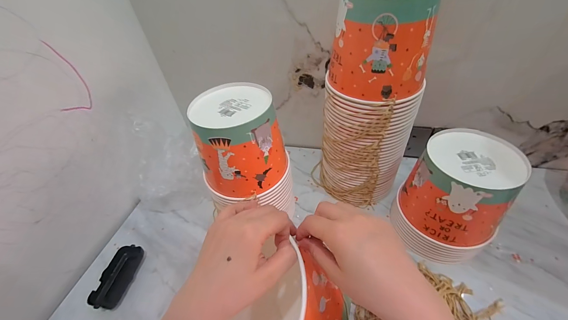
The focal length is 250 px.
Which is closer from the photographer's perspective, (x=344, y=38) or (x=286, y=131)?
(x=344, y=38)

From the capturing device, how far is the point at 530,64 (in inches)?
17.40

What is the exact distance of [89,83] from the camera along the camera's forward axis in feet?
1.523

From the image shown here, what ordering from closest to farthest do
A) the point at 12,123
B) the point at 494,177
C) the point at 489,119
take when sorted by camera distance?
the point at 494,177
the point at 12,123
the point at 489,119

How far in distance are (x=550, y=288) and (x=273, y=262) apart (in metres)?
0.480

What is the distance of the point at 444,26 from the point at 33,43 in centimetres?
67.6

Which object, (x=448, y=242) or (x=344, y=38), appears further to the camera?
(x=448, y=242)

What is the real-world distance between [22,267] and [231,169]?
1.317ft

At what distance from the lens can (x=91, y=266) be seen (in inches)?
20.09

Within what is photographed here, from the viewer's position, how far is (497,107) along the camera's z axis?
508 mm

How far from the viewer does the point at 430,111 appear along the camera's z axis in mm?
553

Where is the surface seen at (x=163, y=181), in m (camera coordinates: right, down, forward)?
(-0.283, 0.051, 0.576)

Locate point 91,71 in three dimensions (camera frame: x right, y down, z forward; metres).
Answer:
(-0.362, -0.167, 0.462)

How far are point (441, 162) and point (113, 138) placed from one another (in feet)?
2.053

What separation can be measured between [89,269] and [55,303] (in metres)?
0.070

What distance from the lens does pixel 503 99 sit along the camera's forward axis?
1.619 feet

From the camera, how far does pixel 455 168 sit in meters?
0.364

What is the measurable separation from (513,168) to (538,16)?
10.12 inches

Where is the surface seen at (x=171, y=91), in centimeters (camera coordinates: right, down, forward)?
(-29.3, -17.8, 63.9)

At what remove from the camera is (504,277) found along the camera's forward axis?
41.4 cm

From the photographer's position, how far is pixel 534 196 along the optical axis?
1.678ft

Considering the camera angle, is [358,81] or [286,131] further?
[286,131]

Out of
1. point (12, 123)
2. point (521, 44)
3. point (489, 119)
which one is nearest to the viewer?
point (12, 123)
